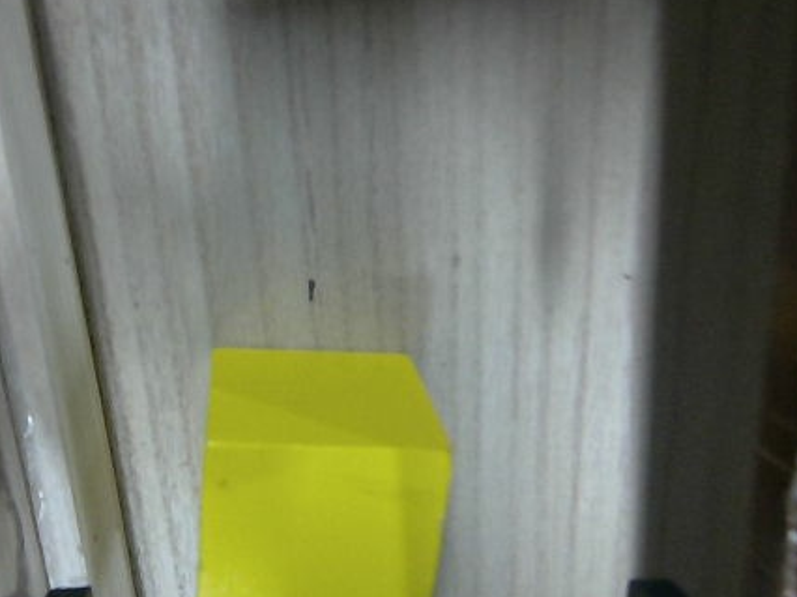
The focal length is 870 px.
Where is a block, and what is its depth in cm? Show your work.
Location: (326, 461)
Endpoints: (202, 499), (444, 508)
Apparent span = √((444 - 202)² + (508 - 499)²) = 242 px
Physical span ≈ 4.8 cm
Depth = focal length · physical span / apparent span = 870 · 4.8 / 242 = 17.3 cm
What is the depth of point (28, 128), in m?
0.175
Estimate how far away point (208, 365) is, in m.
0.214
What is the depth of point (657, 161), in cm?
20.4
